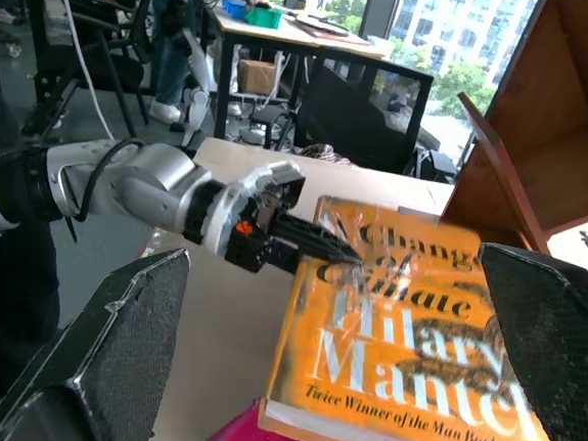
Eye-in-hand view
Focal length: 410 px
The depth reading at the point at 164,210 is thirteen inches.
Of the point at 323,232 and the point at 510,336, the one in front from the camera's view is the point at 510,336.
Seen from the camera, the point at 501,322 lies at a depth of four inches.
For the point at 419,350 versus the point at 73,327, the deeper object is the point at 419,350.
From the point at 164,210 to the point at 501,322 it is eleven inches.
